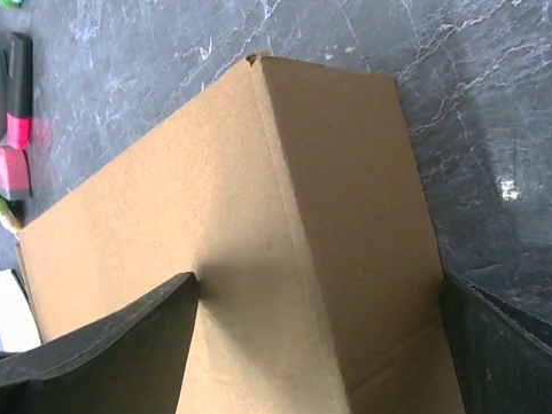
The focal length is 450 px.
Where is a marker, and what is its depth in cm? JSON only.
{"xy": [21, 54], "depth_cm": 39.0}
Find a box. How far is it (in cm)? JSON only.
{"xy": [276, 188], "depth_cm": 11.3}
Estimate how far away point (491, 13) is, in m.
0.129
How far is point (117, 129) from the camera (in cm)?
30.5
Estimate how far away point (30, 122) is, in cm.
42.9
